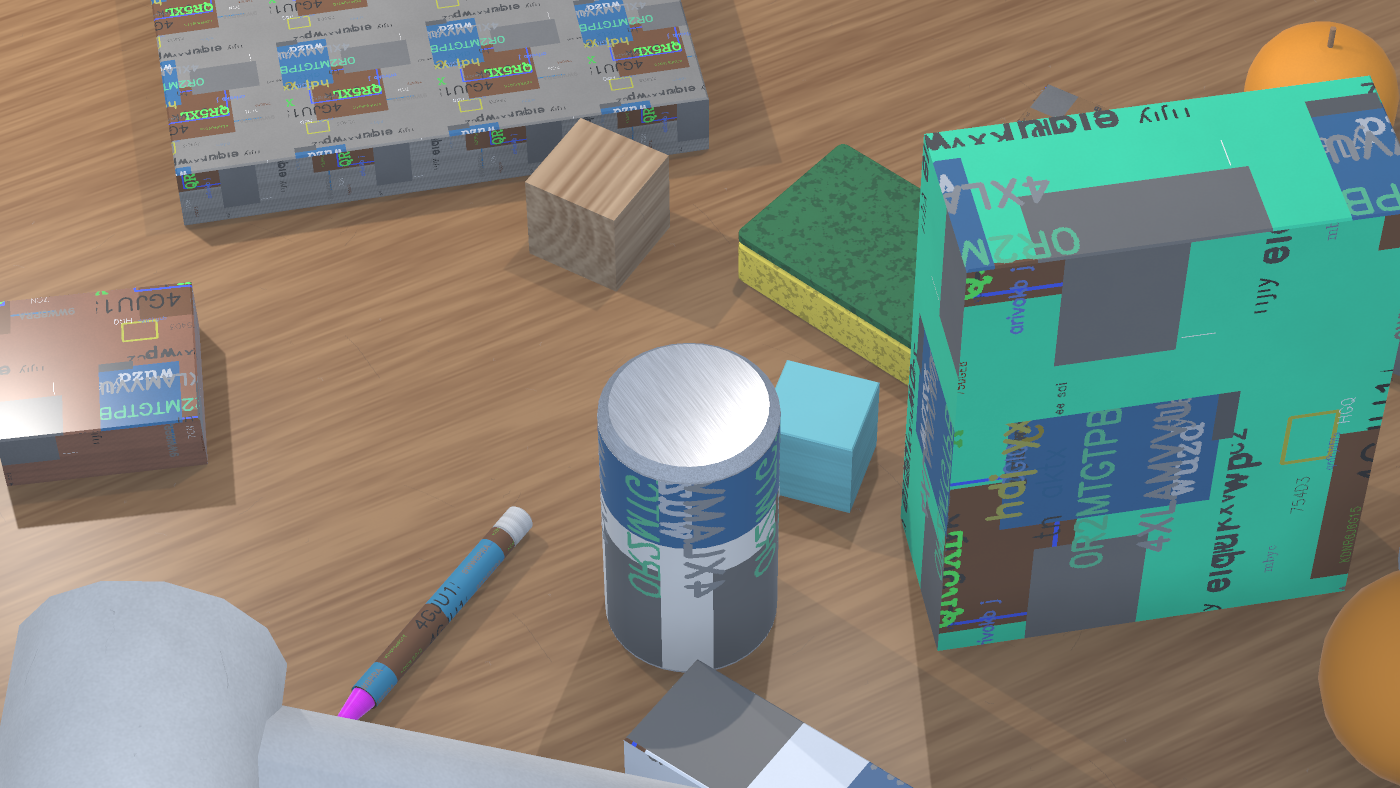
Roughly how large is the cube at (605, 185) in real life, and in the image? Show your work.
True size ≈ 6.0 cm
Edges: (568, 270), (626, 138)
Apparent size = √((626 − 568)² + (270 − 138)²) = 144 px
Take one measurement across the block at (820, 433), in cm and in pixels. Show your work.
True size ≈ 5.3 cm
Edges: (804, 501), (836, 372)
Apparent size = √((836 − 804)² + (501 − 372)²) = 133 px
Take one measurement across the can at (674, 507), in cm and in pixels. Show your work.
True size ≈ 6.5 cm
Edges: (601, 507), (778, 507)
Apparent size = 778 − 601 = 177 px
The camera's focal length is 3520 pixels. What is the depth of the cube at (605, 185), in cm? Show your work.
Depth = focal length × true size ÷ apparent size = 3520 × 6.0 ÷ 144 = 146.7 cm
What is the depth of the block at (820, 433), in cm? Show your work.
Depth = focal length × true size ÷ apparent size = 3520 × 5.3 ÷ 133 = 140.3 cm
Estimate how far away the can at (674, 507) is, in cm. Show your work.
Depth = focal length × true size ÷ apparent size = 3520 × 6.5 ÷ 177 = 129.3 cm
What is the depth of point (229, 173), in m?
1.47
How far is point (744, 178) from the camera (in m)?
1.51
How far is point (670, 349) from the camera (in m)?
1.28
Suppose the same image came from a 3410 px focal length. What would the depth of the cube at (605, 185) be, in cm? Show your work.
Depth = focal length × true size ÷ apparent size = 3410 × 6.0 ÷ 144 = 142.1 cm
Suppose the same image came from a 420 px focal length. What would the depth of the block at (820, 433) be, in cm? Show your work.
Depth = focal length × true size ÷ apparent size = 420 × 5.3 ÷ 133 = 16.7 cm
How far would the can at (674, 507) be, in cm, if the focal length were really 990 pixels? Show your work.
Depth = focal length × true size ÷ apparent size = 990 × 6.5 ÷ 177 = 36.4 cm
